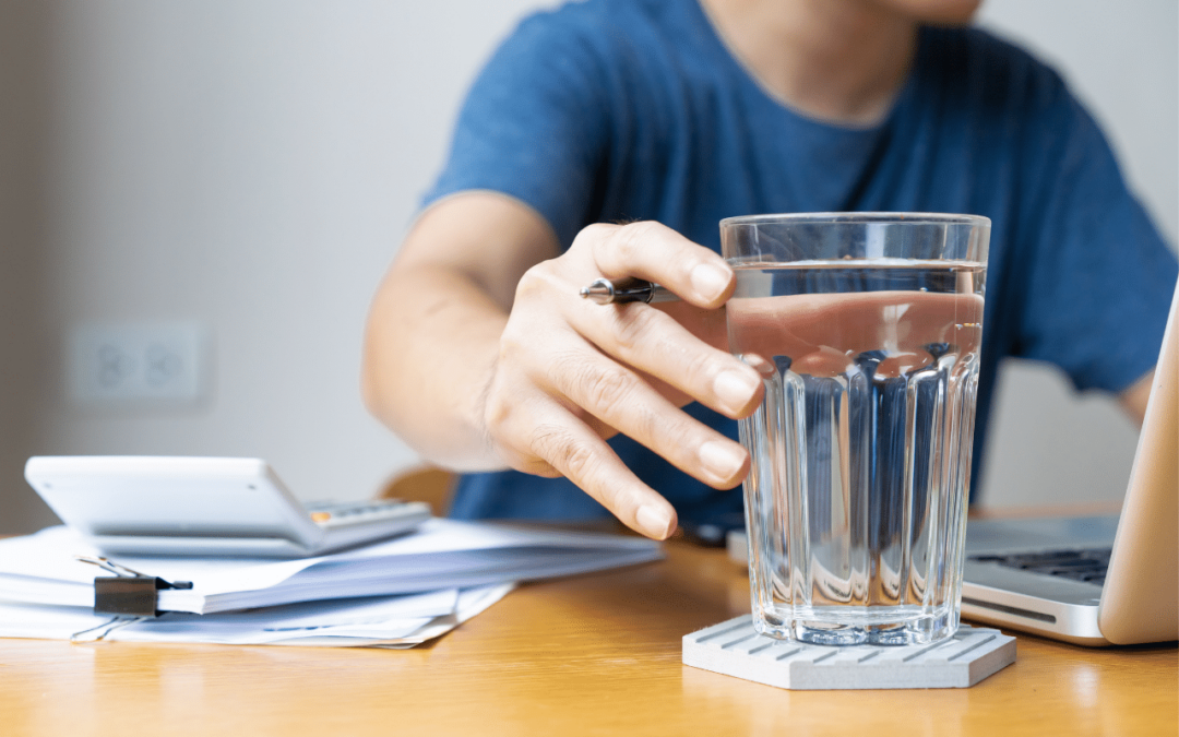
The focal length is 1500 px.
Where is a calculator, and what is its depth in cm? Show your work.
Position in the image: (205, 509)
Edge pixels: (25, 476), (421, 522)
Size in pixels = √((421 - 25)² + (522 - 476)²) = 399 px
Real size ≈ 16.0 cm
Depth = focal length · real size / size in pixels = 1500 · 16.0 / 399 = 60.2 cm
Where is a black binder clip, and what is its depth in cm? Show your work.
Position in the image: (128, 590)
Edge pixels: (78, 559), (191, 587)
Size in pixels = √((191 - 78)² + (587 - 559)²) = 116 px
Real size ≈ 4.4 cm
Depth = focal length · real size / size in pixels = 1500 · 4.4 / 116 = 56.9 cm
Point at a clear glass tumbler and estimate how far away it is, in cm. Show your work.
Position in the image: (858, 417)
Edge pixels: (855, 644), (862, 212)
Size in pixels = √((862 - 855)² + (644 - 212)²) = 432 px
Real size ≈ 14.5 cm
Depth = focal length · real size / size in pixels = 1500 · 14.5 / 432 = 50.3 cm
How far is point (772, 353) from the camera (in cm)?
50.5
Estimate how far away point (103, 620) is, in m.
0.573
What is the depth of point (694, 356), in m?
0.502
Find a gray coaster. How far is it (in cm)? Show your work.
Position in the image: (849, 662)
Edge pixels: (683, 654), (1012, 662)
Size in pixels = √((1012 - 683)² + (662 - 654)²) = 329 px
Real size ≈ 10.8 cm
Depth = focal length · real size / size in pixels = 1500 · 10.8 / 329 = 49.2 cm
